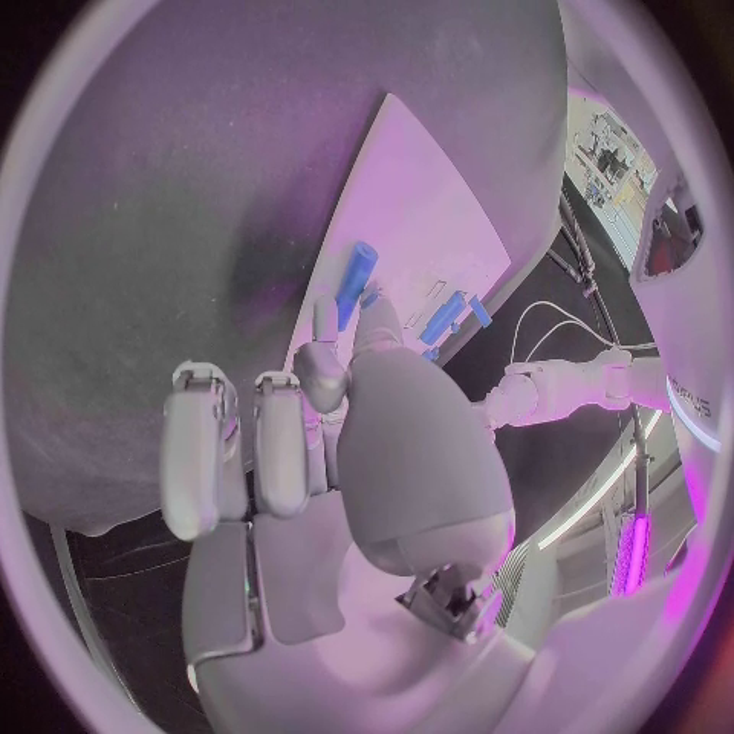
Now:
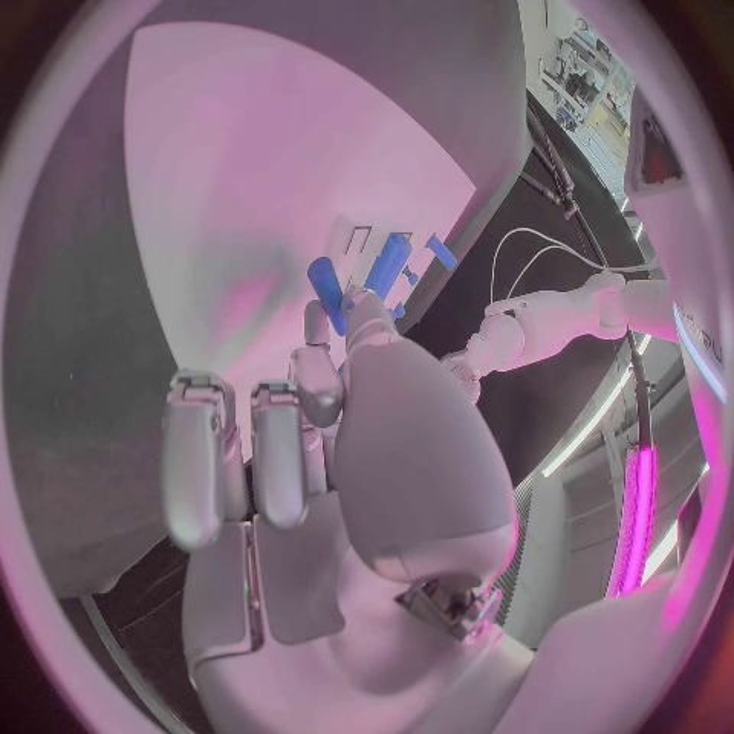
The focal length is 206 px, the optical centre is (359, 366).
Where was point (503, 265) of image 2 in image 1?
[525, 332]
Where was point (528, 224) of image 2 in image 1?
[550, 298]
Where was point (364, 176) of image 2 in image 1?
[450, 244]
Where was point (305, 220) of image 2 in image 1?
[412, 263]
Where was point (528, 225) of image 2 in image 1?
[550, 299]
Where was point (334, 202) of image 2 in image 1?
[430, 257]
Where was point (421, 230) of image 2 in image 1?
[470, 290]
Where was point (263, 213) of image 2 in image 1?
[396, 250]
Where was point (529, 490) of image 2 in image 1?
[522, 559]
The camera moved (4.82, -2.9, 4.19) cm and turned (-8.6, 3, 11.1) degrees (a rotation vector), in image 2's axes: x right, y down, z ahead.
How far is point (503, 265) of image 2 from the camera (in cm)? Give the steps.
Same point in image 1: (525, 332)
Lens distortion: too large to triangulate
Depth: about 57.6 cm
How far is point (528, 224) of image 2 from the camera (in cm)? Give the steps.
Same point in image 1: (550, 298)
Lens distortion: too large to triangulate
Depth: about 47.4 cm
